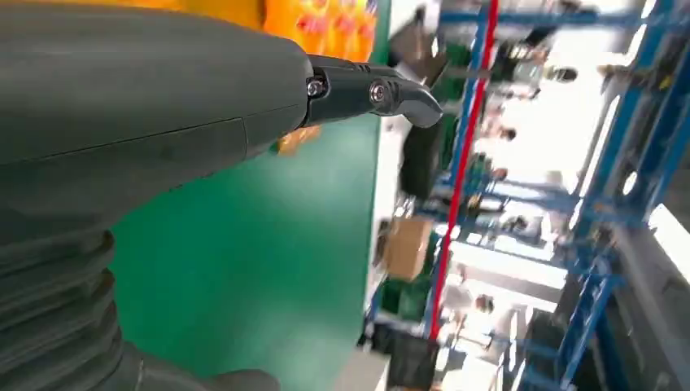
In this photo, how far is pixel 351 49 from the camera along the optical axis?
491 millimetres

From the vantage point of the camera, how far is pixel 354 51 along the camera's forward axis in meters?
0.500

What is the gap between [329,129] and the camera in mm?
617

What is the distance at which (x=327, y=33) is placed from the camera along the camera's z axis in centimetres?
42.5
